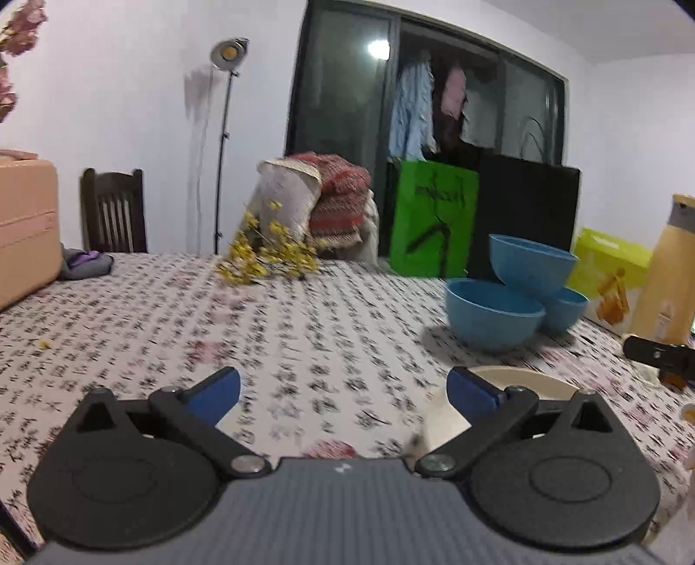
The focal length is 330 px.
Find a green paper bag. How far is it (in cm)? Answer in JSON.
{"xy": [438, 197], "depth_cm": 71.1}
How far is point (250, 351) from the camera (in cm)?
36.0
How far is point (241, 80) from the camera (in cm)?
166.6
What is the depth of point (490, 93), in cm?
255.1
